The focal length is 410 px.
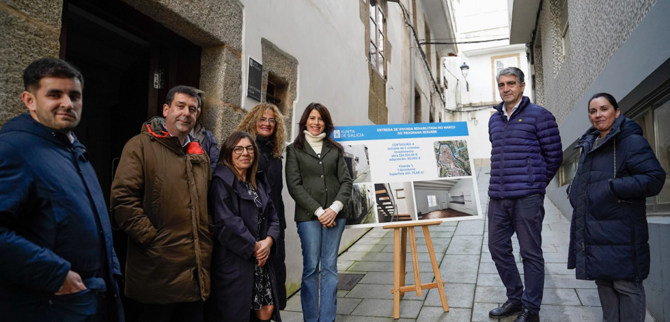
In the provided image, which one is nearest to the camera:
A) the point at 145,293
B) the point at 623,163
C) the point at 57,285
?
the point at 57,285

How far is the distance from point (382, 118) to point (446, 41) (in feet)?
30.4

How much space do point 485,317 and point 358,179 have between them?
142 cm

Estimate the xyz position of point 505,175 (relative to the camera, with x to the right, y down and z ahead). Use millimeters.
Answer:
(1254, 105, 3000)

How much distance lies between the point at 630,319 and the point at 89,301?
2691 mm

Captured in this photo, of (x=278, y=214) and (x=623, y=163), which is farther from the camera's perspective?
(x=278, y=214)

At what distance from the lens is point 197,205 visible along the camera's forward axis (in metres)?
2.11

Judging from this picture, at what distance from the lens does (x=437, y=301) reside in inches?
138

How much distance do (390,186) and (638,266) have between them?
5.60 ft

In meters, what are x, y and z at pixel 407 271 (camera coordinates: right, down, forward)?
(0.80, 1.22, 4.53)

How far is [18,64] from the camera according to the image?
172cm

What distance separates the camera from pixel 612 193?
2287mm

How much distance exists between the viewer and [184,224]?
2.05 metres

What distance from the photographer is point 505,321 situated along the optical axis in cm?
297

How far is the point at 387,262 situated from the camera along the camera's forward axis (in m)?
4.95

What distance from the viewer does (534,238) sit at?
2.92 metres

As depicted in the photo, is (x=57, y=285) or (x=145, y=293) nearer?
(x=57, y=285)

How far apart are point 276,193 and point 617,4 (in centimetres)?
325

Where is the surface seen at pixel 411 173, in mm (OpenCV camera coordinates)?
(638, 103, 3410)

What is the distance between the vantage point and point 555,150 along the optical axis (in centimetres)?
295

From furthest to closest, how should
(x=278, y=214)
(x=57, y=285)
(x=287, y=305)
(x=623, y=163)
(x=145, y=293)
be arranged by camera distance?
1. (x=287, y=305)
2. (x=278, y=214)
3. (x=623, y=163)
4. (x=145, y=293)
5. (x=57, y=285)

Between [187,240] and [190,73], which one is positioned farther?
[190,73]

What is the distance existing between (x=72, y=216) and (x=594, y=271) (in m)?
2.62
